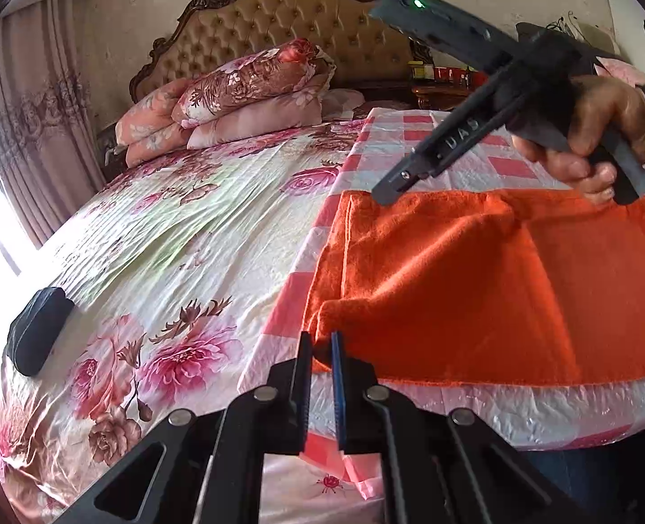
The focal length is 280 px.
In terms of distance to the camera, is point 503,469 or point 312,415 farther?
point 312,415

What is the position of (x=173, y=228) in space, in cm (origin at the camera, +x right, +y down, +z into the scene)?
(-34.9, -8.2, 58.3)

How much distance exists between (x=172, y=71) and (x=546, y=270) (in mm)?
2263

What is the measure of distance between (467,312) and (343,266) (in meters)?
0.092

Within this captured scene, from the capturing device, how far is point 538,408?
0.315 feet

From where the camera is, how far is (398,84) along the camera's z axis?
119.6cm

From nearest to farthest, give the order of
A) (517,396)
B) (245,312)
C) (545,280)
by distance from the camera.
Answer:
(517,396)
(545,280)
(245,312)

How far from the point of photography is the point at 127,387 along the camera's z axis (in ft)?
0.925

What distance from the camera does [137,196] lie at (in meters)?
0.883

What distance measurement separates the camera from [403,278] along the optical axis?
15.8 centimetres

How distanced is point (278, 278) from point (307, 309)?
0.227m

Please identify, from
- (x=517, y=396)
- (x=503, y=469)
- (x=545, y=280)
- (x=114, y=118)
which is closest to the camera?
(x=503, y=469)

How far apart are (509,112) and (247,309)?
1.170 ft

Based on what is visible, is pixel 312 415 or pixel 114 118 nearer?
pixel 312 415

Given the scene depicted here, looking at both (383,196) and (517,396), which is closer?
(517,396)

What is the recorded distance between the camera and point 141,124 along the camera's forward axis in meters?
1.194

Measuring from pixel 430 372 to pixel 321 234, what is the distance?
148 millimetres

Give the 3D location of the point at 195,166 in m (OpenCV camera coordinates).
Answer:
(-0.494, -0.374, 0.957)

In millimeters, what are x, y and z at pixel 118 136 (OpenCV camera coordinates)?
(-1305, -821, 1283)

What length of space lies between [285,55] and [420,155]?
3.244ft

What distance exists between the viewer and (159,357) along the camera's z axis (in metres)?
0.313

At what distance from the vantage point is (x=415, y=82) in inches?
40.94

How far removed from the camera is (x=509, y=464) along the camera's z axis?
0.041 m
